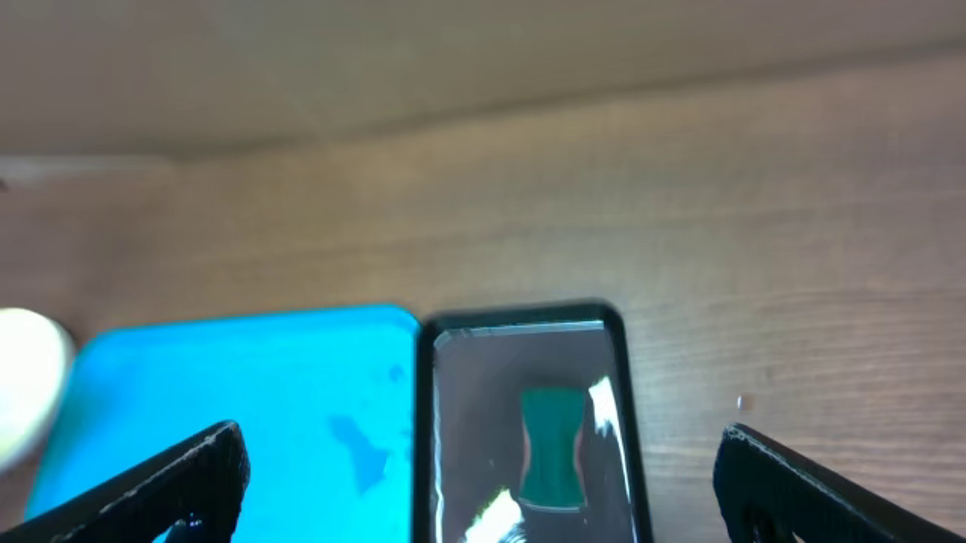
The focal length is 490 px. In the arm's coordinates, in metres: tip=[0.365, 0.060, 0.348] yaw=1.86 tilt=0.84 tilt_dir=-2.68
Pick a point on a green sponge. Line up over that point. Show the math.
Green sponge: pixel (551, 484)
Where the gripper would land: (556, 469)
Error right in the image ≈ -0.004 m
Error up in the image ≈ -0.011 m
Image right, in the arm's axes = (cos(yaw), sin(yaw)) = (cos(1.86), sin(1.86)) = (-0.285, 0.958)
Image up, in the arm's axes = (-sin(yaw), cos(yaw)) = (-0.958, -0.285)
Move = error right × image right + error up × image up = -0.004 × (-0.285, 0.958) + (-0.011) × (-0.958, -0.285) = (0.012, -0.001) m
Target = tip + move = (0.365, 0.060) + (0.012, -0.001) = (0.377, 0.059) m
Length of the move = √(0.012² + (-0.001)²) = 0.012 m
Already lined up (within 0.02 m)? 0.012 < 0.02, so yes
